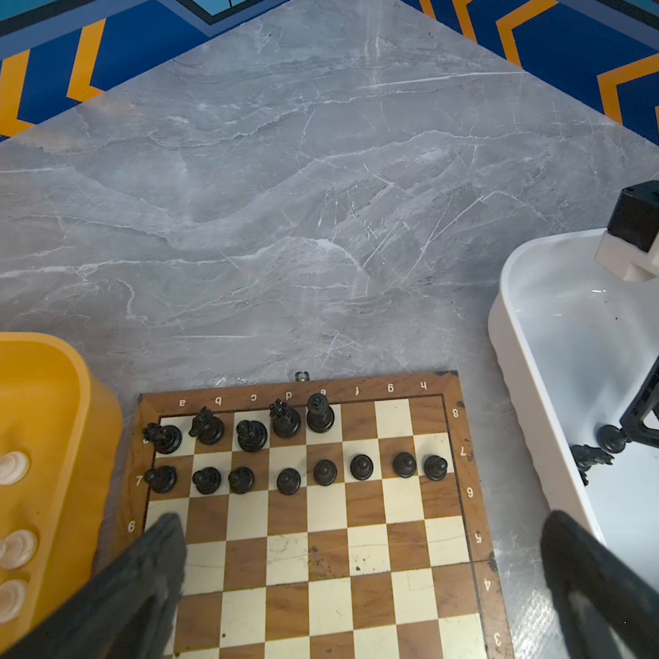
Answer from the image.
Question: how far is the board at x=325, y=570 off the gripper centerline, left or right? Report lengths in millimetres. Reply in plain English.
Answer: Lining my fingers up with the board at x=325, y=570 takes a sideways move of 23 mm left.

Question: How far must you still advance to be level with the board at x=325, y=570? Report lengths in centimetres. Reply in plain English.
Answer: The gripper's remaining advance to be level with the board at x=325, y=570 is 7.9 cm.

